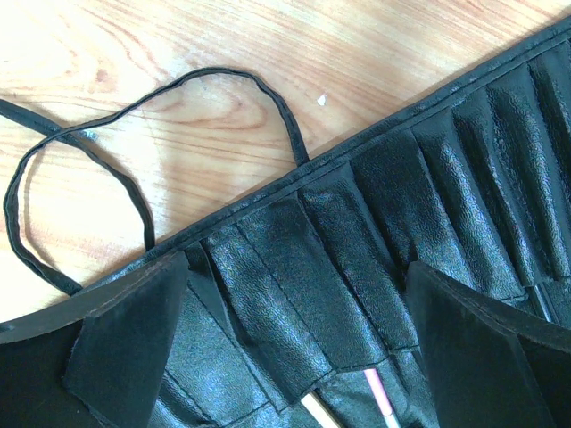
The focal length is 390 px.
Input: how far do the fingers have to go forward to get to the pleated pockets seen at (466, 170)
No need to be exact. Spell it out.
Output: two centimetres
Input: Q: how far are the fingertips from the pink handle seen at (379, 396)? No need to be exact. Spell it out.
Output: eight centimetres
Input: The pleated pockets seen at (466, 170) sits on which side of the fingers, left or right?
Output: right
